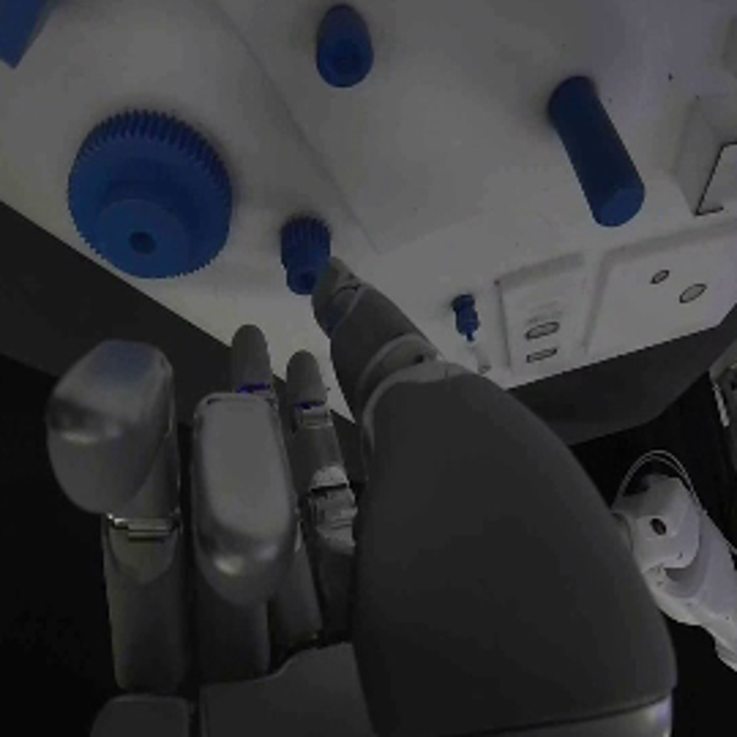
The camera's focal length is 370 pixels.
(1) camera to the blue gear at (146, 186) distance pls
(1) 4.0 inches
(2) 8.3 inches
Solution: 1
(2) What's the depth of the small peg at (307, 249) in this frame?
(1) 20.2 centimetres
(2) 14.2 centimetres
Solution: 2
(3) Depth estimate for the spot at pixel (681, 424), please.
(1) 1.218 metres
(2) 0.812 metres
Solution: 1
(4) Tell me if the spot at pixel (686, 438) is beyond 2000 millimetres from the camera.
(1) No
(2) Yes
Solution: 1
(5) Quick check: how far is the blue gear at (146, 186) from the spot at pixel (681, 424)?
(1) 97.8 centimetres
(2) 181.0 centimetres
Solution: 2
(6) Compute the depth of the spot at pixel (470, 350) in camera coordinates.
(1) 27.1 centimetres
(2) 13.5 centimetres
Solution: 1
